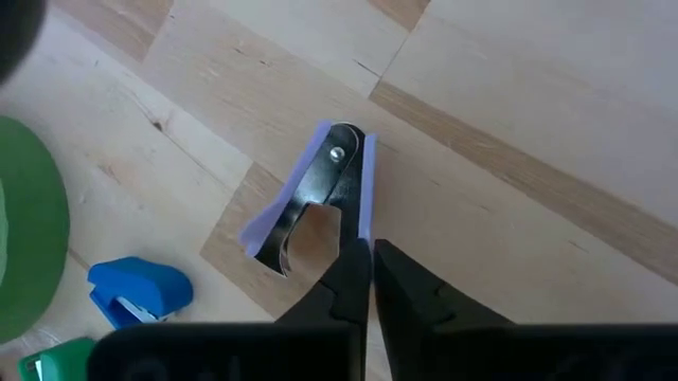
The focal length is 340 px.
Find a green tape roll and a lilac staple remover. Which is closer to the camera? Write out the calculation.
Green tape roll: at (36, 204), depth: about 15.0 cm
Lilac staple remover: at (331, 180), depth: about 11.2 cm
Comparison: 11.2 < 15.0
Answer: lilac staple remover
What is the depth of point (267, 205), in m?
0.135
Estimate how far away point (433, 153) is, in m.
0.119
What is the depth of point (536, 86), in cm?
11.1
